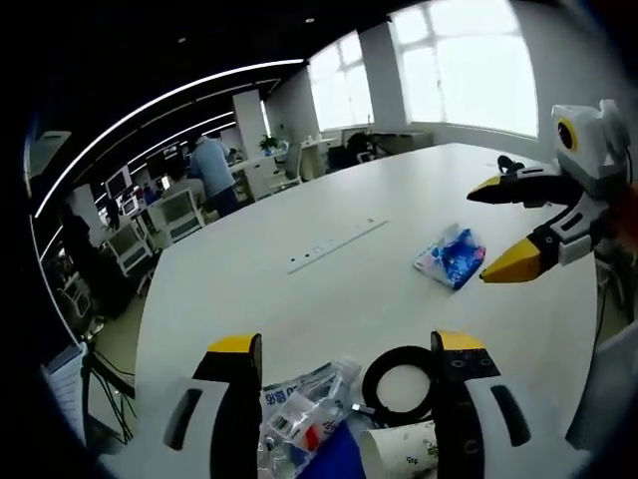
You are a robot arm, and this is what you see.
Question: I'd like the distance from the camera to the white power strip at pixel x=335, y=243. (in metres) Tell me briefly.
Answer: Estimated at 0.50 metres.

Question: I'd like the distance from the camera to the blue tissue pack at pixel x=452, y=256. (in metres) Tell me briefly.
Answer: Estimated at 0.36 metres.

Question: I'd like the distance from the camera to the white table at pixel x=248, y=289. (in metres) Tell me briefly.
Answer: Estimated at 0.41 metres.

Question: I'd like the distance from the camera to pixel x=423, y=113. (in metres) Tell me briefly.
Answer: Estimated at 2.17 metres.

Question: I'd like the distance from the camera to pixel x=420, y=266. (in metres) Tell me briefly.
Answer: Estimated at 0.37 metres.

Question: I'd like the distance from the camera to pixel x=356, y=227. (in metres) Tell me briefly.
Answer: Estimated at 0.55 metres.

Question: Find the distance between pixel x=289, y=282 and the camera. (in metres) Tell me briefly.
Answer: Somewhere near 0.41 metres.

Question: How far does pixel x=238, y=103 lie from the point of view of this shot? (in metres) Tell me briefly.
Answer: Estimated at 4.14 metres.

